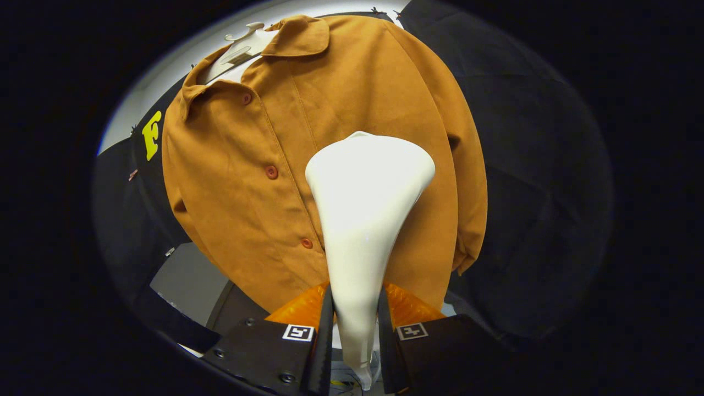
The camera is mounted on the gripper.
<question>am i right that pixel x=201, y=198 is further from camera than pixel x=324, y=99</question>
<answer>yes</answer>
<question>Which is at less depth: pixel x=495, y=255 or the brown jacket at x=264, y=165? Reply in plain English.</question>
<answer>The brown jacket at x=264, y=165 is closer to the camera.</answer>
<question>Which is further off, pixel x=284, y=267 or pixel x=411, y=96? Reply in plain English.</question>
<answer>That would be pixel x=284, y=267.</answer>
<question>From this vantage point, how far off is pixel x=246, y=233? Report lengths in m. Reply in plain English.</question>
<answer>Looks like 0.204 m.</answer>
